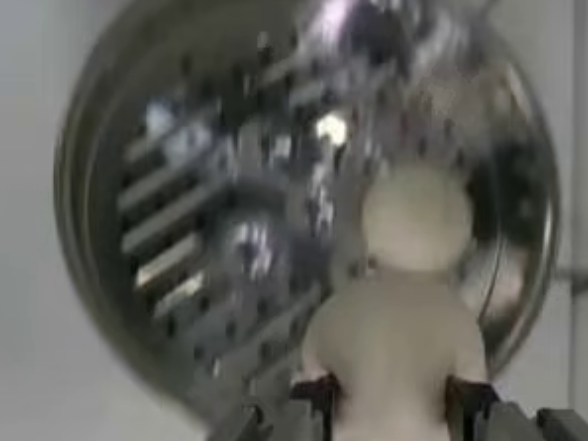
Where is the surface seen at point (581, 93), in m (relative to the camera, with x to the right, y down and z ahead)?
(0.304, -0.134, 0.662)

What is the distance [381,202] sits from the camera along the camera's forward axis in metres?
0.423

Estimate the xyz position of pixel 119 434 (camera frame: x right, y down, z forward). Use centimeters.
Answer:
(-14.0, 17.4, 53.7)

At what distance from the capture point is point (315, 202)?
0.445 meters

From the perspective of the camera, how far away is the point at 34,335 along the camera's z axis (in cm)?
54.1

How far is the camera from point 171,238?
42.5 cm

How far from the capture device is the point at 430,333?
232 mm

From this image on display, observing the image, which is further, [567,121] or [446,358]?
[567,121]

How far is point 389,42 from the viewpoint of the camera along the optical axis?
0.470 m

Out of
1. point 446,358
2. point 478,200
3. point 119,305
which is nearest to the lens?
point 446,358

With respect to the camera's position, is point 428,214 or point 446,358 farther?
point 428,214

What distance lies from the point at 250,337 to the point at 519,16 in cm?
47.0

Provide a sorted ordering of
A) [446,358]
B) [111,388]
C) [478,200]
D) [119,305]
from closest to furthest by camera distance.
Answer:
[446,358]
[119,305]
[478,200]
[111,388]

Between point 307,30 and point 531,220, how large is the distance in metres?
0.204

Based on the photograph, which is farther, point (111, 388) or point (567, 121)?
point (567, 121)

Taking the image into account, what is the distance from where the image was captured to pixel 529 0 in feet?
2.234

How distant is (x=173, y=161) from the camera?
1.421ft

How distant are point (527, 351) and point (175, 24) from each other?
0.427 meters

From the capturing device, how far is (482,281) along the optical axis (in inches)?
17.95

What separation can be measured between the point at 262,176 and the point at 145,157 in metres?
0.076

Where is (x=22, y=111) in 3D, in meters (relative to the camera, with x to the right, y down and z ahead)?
(-0.226, -0.091, 0.572)

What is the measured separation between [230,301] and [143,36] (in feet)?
0.565
